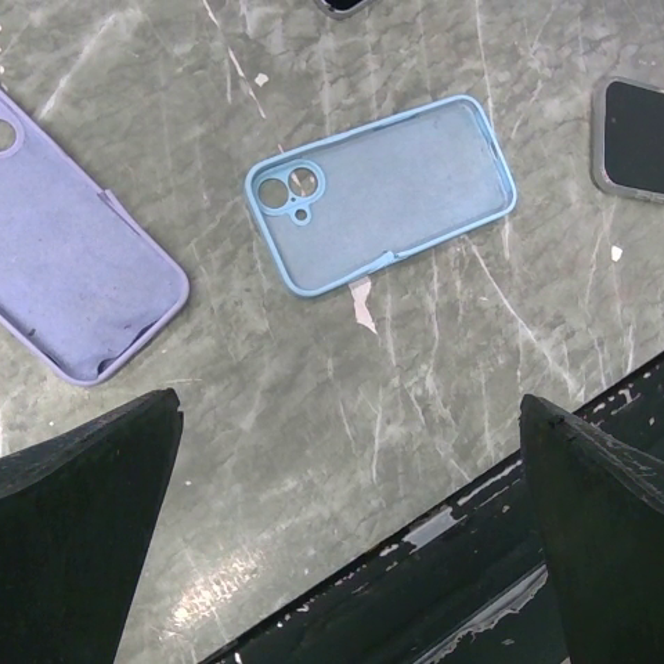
camera depth of the purple case @ [32, 235]: 282 millimetres
grip width for the light blue phone case @ [378, 192]: 77 millimetres
real distance the light blue phone case @ [378, 192] to the purple case @ [32, 235]: 177 millimetres
